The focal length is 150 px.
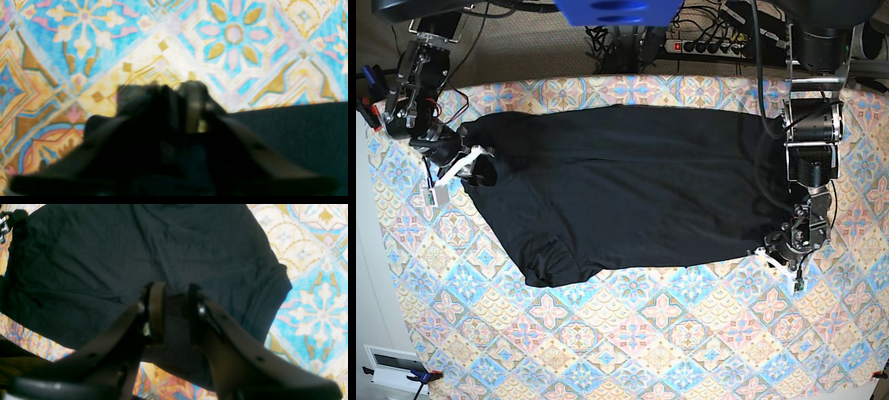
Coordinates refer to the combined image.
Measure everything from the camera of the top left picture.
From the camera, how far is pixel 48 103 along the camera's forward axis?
10.5 cm

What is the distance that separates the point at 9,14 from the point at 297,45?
218mm

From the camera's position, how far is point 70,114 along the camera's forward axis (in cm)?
10.6

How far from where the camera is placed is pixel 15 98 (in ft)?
0.340

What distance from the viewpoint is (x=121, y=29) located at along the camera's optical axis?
109 millimetres

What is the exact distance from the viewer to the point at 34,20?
0.346ft

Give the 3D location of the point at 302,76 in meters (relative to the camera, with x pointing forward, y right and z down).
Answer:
(0.115, 0.099, -0.018)

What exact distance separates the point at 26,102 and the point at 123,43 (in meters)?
0.082

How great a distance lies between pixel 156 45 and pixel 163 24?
0.65 inches

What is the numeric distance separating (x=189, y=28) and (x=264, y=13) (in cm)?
6.0

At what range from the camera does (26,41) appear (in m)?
0.105

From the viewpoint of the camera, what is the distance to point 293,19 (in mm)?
115

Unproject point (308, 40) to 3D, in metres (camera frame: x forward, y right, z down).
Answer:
(0.116, 0.104, -0.047)

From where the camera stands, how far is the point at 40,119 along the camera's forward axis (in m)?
0.104
